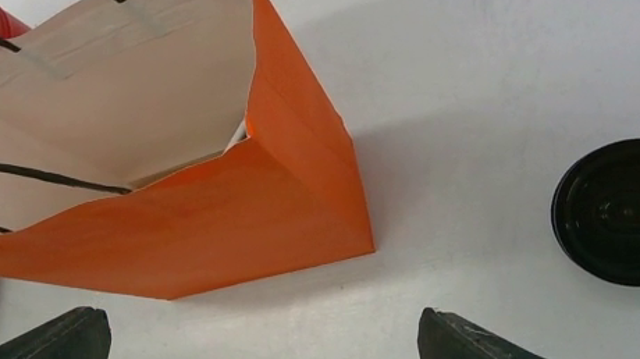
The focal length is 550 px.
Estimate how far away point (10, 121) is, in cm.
37.6
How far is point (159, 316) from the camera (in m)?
0.545
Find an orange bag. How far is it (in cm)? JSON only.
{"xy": [272, 205], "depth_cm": 31.2}
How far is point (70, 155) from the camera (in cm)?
43.7
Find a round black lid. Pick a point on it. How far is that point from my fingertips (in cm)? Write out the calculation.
Where the fingertips would meet: pixel (253, 294), depth ≈ 14.9 cm
Round black lid: pixel (630, 206), depth ≈ 34.6 cm
Ahead = object depth - fingertip depth = 34.6 - 14.9 = 19.7 cm
Right of the fingertips ≈ 23.7 cm
Down from the fingertips ≈ -3.0 cm
Distance = √(ahead² + right² + down²) = √(19.7² + 23.7² + (-3.0)²) = 31.0 cm
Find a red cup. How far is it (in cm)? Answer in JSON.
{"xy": [6, 25], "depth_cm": 50.8}
